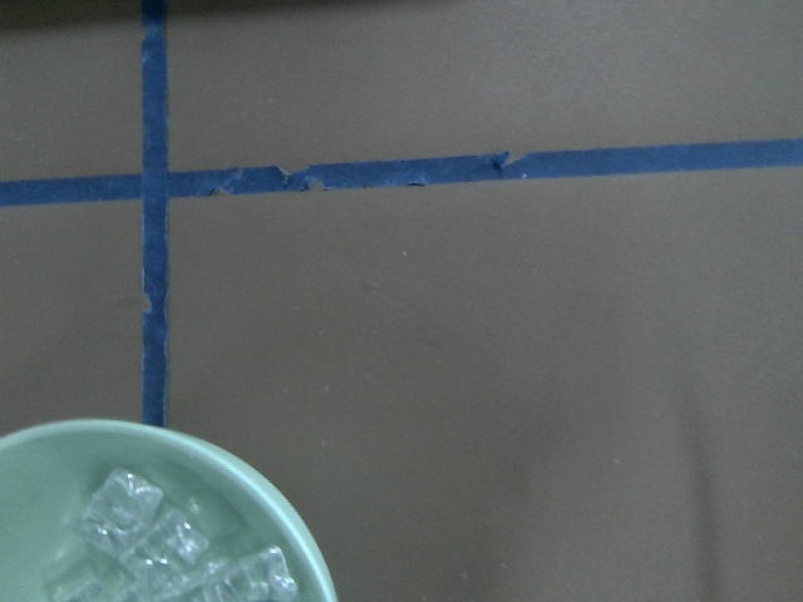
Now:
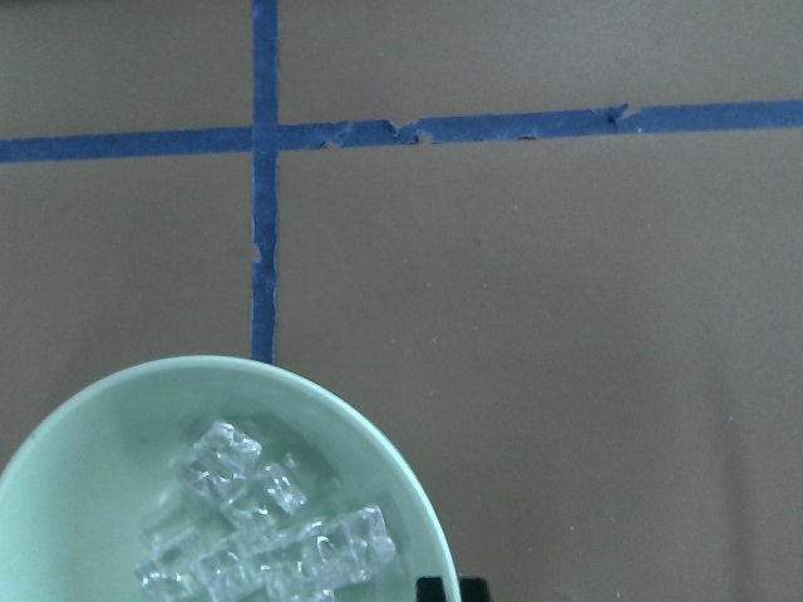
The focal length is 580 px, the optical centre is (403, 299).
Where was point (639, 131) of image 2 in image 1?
[524, 176]
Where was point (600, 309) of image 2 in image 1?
[488, 353]
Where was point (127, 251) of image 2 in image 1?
[15, 303]
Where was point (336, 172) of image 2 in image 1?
[227, 220]
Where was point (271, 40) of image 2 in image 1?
[160, 87]
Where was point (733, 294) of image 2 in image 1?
[615, 336]
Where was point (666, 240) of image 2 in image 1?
[551, 284]
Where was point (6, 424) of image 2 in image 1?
out of view
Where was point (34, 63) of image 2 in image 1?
out of view
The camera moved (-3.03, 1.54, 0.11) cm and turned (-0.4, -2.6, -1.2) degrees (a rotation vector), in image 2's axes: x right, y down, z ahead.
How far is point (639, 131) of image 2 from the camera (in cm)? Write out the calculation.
In image 1: (524, 176)
Lens distortion: small
Without the rotation = (524, 176) rotated by (0.4, 2.6, 1.2) degrees = (555, 173)
Disparity in x = 555 - 639 = -84 px
Pixels from centre = 555 - 403 = 152 px
Depth = (focal length · move right - pixels from centre · move ahead) / disparity = (580 · (-3.03) - 152 · 0.11) / (-84) = (-1757.4 - 16.72) / (-84) = -1774.12 / (-84) = 21.1 cm
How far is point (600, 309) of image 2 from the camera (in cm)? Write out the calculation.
In image 1: (488, 353)
Lens distortion: small
Without the rotation = (488, 353) rotated by (0.4, 2.6, 1.2) degrees = (514, 351)
Disparity in x = 514 - 600 = -86 px
Pixels from centre = 514 - 403 = 111 px
Depth = (focal length · move right - pixels from centre · move ahead) / disparity = (580 · (-3.03) - 111 · 0.11) / (-86) = (-1757.4 - 12.21) / (-86) = -1769.61 / (-86) = 20.6 cm
